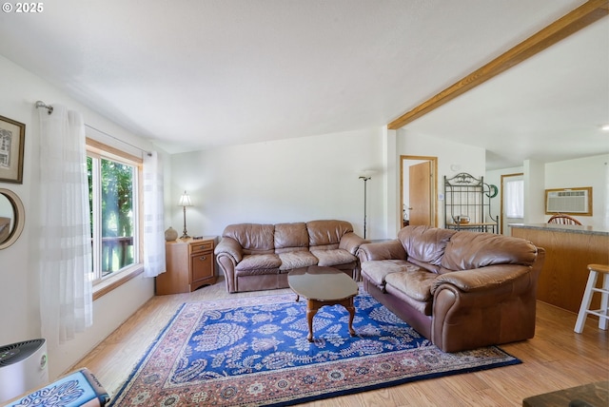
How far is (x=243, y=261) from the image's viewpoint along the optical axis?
3162 millimetres

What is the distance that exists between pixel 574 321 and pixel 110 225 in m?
4.92

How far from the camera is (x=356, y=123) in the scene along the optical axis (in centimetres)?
386

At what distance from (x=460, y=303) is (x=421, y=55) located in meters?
2.11

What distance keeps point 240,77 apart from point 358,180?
301cm

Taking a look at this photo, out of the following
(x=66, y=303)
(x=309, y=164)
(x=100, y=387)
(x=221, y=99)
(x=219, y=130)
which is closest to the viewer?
(x=100, y=387)

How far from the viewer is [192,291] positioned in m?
3.22

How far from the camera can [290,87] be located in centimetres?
217

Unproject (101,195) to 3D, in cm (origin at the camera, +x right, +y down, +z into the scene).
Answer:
(-208, -8, 233)

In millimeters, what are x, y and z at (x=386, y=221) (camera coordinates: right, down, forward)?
(1577, 337, 4363)

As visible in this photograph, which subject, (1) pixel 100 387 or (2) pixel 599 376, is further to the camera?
(2) pixel 599 376

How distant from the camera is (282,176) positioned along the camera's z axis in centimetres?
414

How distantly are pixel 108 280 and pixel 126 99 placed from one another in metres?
1.76

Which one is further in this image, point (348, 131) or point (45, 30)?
point (348, 131)

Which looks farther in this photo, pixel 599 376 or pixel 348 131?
pixel 348 131

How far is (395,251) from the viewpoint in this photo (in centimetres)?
307

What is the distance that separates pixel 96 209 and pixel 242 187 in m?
2.05

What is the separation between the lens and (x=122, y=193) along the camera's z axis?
9.05 feet

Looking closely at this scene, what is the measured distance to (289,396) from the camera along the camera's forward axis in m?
1.44

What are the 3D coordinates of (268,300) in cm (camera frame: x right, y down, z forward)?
(-45, 123, 286)

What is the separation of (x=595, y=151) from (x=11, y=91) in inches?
308

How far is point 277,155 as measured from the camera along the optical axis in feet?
13.5

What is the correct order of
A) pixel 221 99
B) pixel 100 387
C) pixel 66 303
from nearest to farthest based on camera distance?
pixel 100 387 < pixel 66 303 < pixel 221 99
